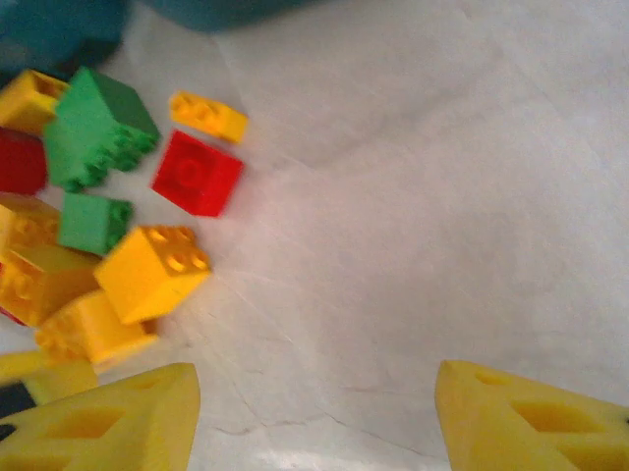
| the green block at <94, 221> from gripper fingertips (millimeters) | 176 |
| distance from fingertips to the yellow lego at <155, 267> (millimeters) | 112 |
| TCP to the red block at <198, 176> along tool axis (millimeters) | 105 |
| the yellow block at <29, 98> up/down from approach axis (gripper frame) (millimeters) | up by 48 |
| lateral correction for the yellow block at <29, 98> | left |
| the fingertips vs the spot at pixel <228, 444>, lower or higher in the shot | higher |
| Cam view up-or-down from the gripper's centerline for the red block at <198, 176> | up |
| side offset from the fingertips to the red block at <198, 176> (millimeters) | left by 54 |
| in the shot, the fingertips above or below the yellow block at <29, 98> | below |
